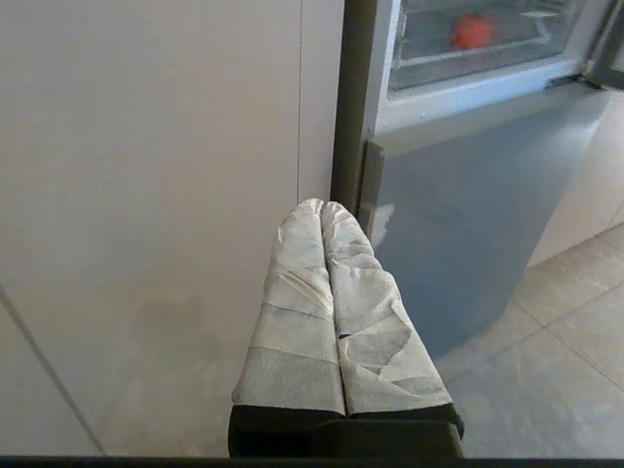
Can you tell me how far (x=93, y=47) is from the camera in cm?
42.4

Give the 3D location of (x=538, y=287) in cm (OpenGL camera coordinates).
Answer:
(75.0, -18.0, -151.0)

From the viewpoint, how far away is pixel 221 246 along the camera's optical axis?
2.215 feet

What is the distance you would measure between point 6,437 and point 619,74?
121.4cm

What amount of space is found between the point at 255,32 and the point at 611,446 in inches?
49.96

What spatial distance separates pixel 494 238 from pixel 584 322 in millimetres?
628

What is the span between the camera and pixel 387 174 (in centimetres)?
70.3

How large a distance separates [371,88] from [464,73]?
0.233 metres

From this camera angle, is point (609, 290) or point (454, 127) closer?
point (454, 127)

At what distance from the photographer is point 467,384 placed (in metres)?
1.235

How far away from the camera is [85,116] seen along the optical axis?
452 mm

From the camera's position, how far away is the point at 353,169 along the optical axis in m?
0.747

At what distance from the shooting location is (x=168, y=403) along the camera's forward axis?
809mm

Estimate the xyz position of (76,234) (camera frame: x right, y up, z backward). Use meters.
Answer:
(-0.294, -0.001, -0.515)

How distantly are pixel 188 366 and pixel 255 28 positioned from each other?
0.583 metres

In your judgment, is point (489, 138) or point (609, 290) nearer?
point (489, 138)

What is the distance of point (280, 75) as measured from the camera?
1.904ft

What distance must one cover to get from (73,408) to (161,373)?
0.479 ft

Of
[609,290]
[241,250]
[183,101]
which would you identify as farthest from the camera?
[609,290]

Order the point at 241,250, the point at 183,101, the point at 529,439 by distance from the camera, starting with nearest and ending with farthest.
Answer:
1. the point at 183,101
2. the point at 241,250
3. the point at 529,439

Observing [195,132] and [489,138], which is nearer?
[195,132]

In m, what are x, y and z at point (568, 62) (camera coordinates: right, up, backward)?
(0.500, 0.338, -0.896)

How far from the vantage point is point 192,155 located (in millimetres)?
561
